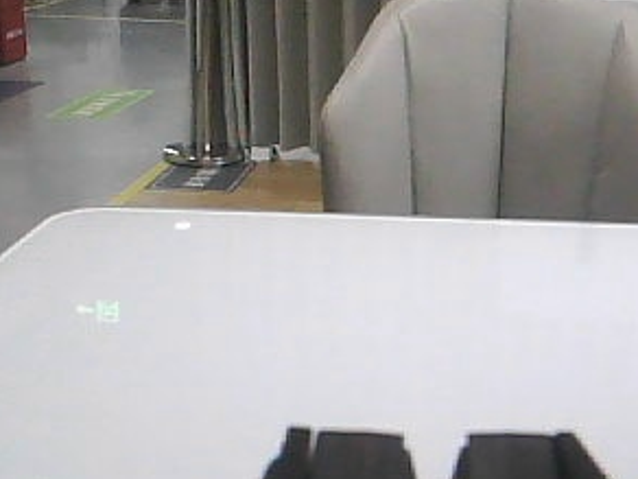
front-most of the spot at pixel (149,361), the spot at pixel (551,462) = spot at pixel (551,462)
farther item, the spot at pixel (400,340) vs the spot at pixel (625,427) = spot at pixel (400,340)
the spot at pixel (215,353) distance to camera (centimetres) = 66
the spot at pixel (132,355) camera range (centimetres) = 66
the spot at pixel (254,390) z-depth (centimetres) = 61
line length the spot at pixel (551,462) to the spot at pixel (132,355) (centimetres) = 56
